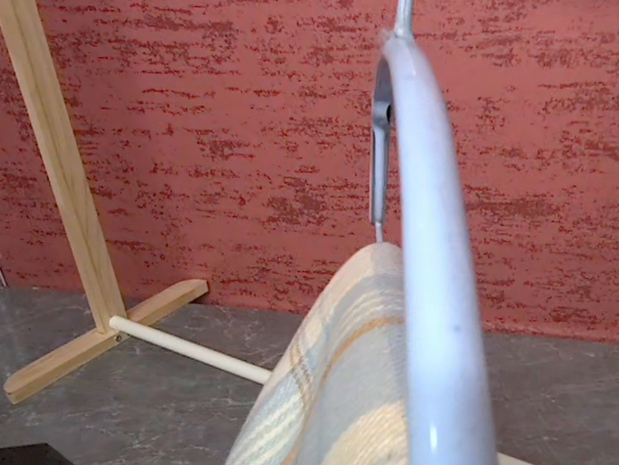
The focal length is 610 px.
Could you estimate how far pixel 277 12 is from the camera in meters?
0.612

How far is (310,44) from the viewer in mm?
611

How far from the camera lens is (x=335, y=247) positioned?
0.688 metres

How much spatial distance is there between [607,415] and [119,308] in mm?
505

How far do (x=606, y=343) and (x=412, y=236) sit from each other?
0.563 m

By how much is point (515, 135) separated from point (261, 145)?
264 millimetres

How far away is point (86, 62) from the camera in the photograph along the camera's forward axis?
72.2cm

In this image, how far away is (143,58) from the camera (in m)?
0.692

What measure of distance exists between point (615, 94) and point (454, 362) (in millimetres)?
521

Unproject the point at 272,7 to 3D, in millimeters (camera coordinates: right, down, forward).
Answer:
(-25, -192, 613)

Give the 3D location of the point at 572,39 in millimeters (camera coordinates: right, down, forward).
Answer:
(229, -158, 507)

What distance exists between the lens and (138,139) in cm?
73.6

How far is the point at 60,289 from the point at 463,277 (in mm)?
809

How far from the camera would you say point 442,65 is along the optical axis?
56.4 centimetres

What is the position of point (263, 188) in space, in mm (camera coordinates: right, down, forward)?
(-40, -42, 695)

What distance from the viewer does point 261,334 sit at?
677mm

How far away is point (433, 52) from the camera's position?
1.848ft
